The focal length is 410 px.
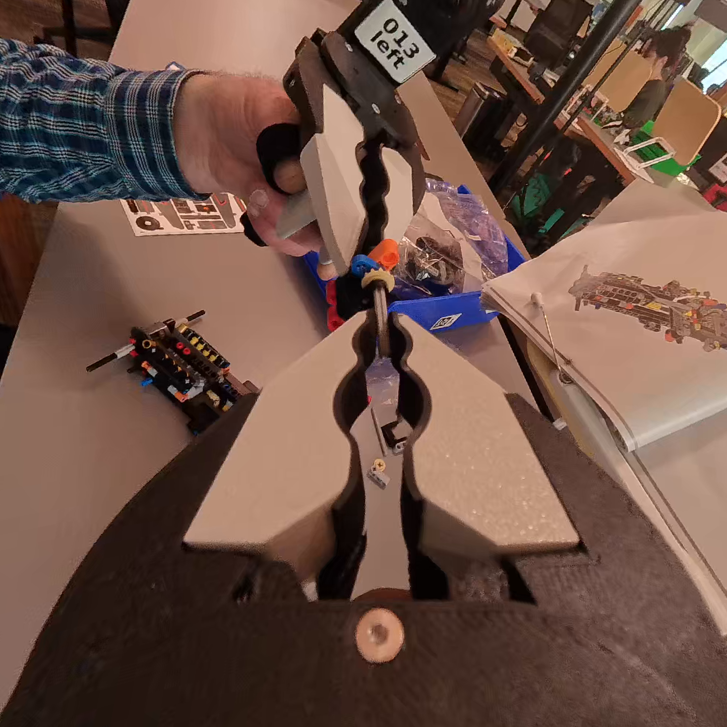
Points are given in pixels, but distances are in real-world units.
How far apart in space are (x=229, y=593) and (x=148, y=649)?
0.011 m

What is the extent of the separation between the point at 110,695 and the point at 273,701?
0.058 ft

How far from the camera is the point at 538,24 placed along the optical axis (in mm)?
4372

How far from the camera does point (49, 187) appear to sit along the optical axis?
0.322 metres

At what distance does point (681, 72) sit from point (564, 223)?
105.1 cm

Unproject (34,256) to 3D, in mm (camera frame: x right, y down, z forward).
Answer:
(-593, -196, 765)

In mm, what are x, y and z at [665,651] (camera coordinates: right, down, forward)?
(39, 37, 51)

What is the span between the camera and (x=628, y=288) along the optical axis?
329 millimetres

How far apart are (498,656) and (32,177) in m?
0.412

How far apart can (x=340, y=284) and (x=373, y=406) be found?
0.980ft

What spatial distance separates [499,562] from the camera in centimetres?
6.2

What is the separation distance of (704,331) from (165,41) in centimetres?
92.3

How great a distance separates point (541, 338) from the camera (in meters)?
0.345

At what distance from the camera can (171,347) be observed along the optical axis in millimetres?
374

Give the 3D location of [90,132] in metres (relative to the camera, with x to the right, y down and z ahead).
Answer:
(-0.184, -0.157, 0.283)

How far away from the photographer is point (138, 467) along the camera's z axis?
33.3cm

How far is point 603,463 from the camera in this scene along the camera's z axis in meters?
0.295

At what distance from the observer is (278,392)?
0.095 metres
